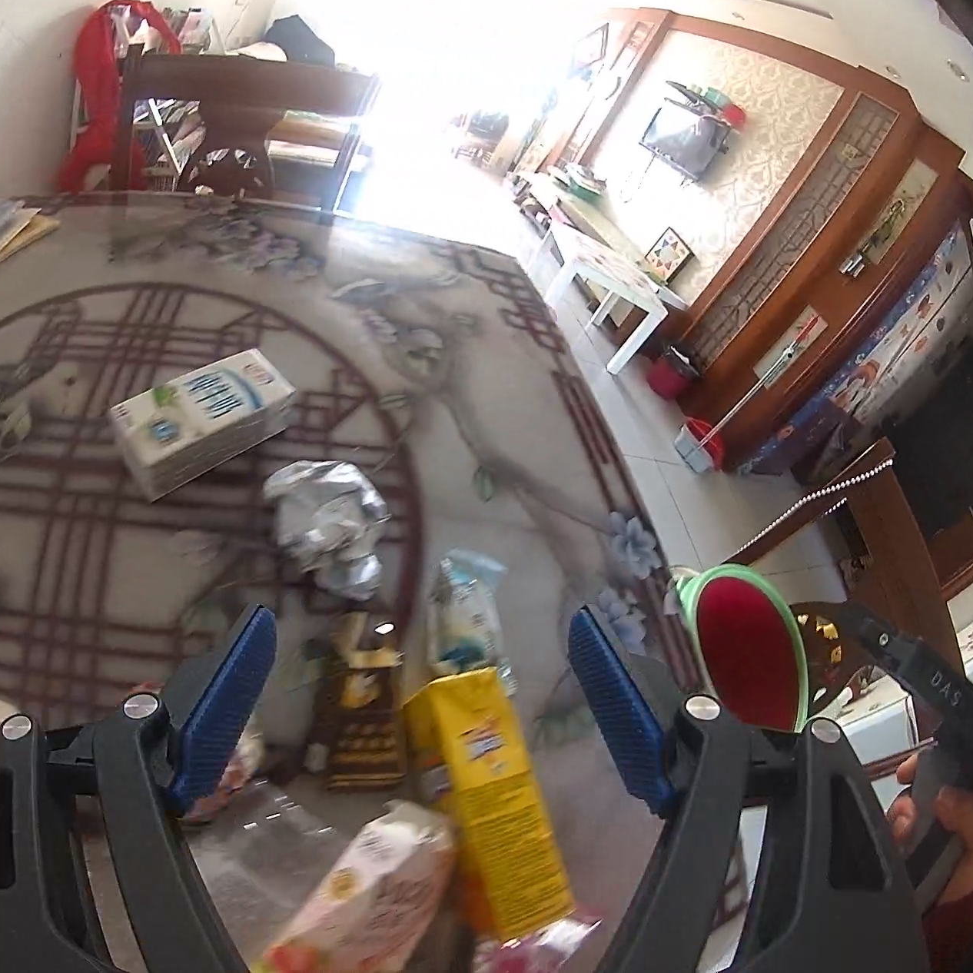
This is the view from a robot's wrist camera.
Can you tell how far the dark brown sachet located at 364,703 is from the camera? Tell me briefly.
Roughly 216 millimetres.
will need to grip the crumpled silver foil wrapper located at 330,524, how wide is it
Tell me briefly.
Best guess: 59 millimetres.
For my depth test, please say which of the blurred pink packet located at 368,897 and the yellow carton located at 485,788 is the farther object. Answer in a sentence.
I'd go with the yellow carton.
What's the depth of the crumpled silver foil wrapper located at 330,524 in this frame? Tell me briefly.
Close to 240 millimetres.
What depth does the camera see the table located at 485,403 at? Answer in a sentence.
It's 416 millimetres away.
